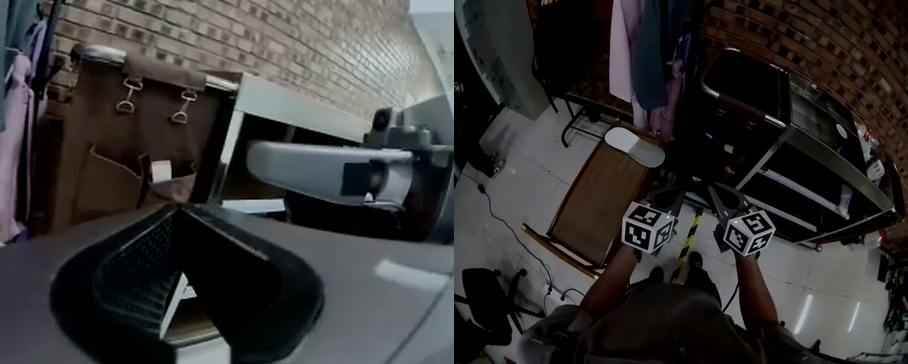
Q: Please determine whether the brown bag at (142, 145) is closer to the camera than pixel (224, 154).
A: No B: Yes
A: B
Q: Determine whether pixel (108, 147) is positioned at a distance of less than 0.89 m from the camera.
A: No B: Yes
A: B
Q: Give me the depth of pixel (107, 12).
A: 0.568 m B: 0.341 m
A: A
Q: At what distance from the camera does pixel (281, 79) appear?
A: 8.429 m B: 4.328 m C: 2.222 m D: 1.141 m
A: D
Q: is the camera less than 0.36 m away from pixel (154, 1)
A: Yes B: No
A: B
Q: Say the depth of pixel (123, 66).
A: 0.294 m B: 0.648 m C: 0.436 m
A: A
